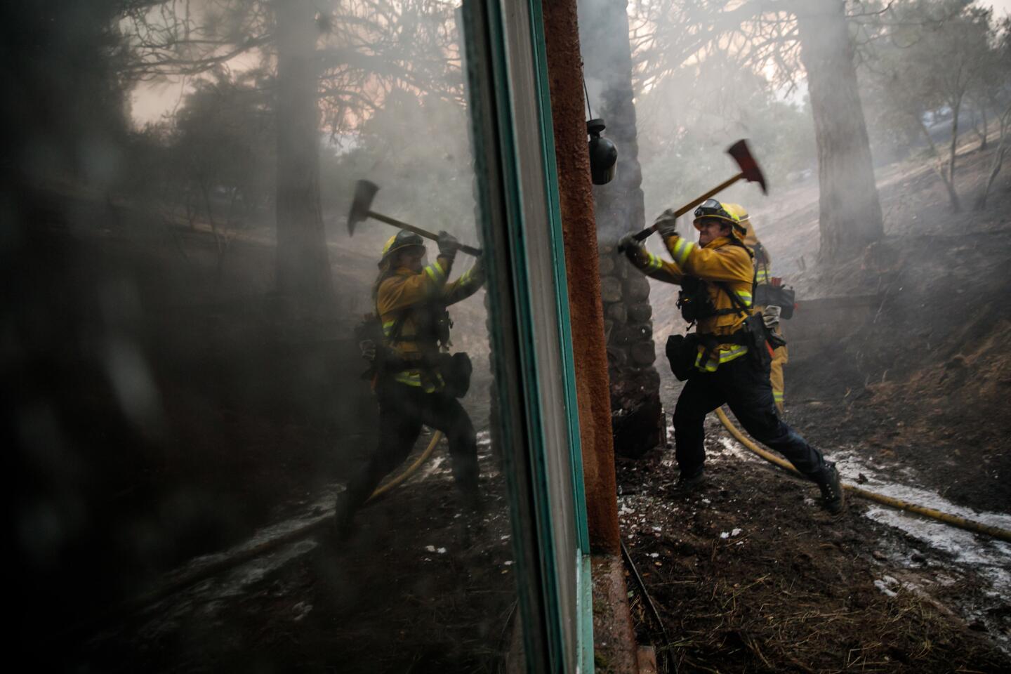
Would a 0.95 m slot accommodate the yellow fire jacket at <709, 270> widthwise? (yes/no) yes
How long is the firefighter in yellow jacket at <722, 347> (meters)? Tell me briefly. Around 1.77 m, longest side.
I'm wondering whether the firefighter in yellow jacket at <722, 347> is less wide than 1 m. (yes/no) yes
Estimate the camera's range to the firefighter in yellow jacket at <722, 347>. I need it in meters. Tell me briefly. 3.10 m, roughly.
